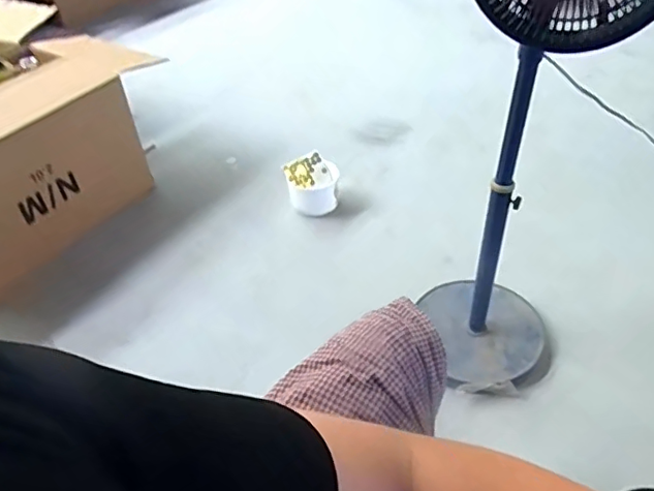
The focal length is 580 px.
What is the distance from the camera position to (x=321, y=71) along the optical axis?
7.683ft

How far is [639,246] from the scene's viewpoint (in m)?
1.686

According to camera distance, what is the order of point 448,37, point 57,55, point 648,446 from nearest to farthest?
1. point 57,55
2. point 648,446
3. point 448,37

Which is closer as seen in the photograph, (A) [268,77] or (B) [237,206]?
(B) [237,206]

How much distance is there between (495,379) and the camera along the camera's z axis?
127.2cm

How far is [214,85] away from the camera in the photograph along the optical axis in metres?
2.208

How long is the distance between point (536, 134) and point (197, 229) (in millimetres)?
1053

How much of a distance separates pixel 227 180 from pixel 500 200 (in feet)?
3.198

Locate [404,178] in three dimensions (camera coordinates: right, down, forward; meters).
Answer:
(0.255, -0.215, 1.887)

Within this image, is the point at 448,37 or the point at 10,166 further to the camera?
the point at 448,37

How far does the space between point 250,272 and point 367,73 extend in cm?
104.5

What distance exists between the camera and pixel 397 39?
7.656 ft

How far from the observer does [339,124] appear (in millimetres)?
2195

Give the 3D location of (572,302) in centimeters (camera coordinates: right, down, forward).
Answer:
(79.5, 18.3, 179.7)

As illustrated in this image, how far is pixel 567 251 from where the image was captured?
5.968ft

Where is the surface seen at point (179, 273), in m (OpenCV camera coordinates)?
(-0.374, 0.075, 1.525)

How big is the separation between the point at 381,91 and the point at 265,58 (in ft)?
1.613

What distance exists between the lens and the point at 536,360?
51.91 inches

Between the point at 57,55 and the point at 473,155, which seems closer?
the point at 57,55

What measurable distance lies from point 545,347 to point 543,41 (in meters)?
0.835

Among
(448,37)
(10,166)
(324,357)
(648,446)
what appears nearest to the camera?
(324,357)

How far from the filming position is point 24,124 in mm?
1199

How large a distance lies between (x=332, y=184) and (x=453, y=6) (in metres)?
1.041
